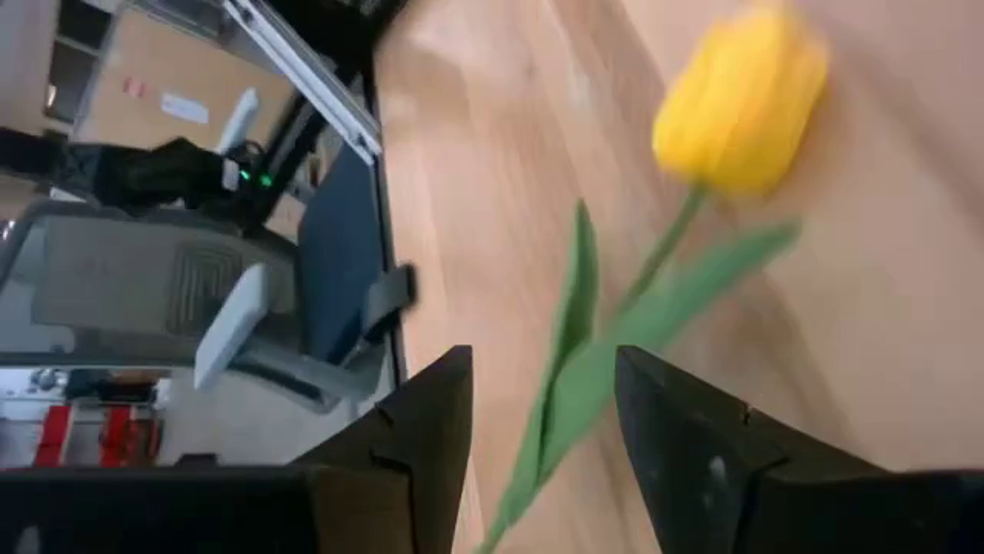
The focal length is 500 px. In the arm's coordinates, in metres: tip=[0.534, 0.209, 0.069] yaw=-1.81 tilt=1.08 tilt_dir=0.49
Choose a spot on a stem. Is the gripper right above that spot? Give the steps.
Stem: pixel (554, 393)
Spot straight below the gripper: (702, 390)
Gap right in the image: about -0.034 m
Gap up in the image: about 0.001 m
Image right, in the arm's axes = (cos(yaw), sin(yaw)) = (cos(-1.81), sin(-1.81)) = (-0.237, -0.972)
Image up, in the arm's axes = (-sin(yaw), cos(yaw)) = (0.972, -0.237)
Move = gap right * image right + gap up * image up = -0.034 * (-0.237, -0.972) + 0.001 * (0.972, -0.237) = (0.009, 0.033) m
Goal = tip + move = (0.534, 0.209) + (0.009, 0.033) = (0.543, 0.242) m
Length of the move = sqrt(0.009^2 + 0.033^2) = 0.034 m
Lined up (within 0.02 m)? 0.034 >= 0.02, so no
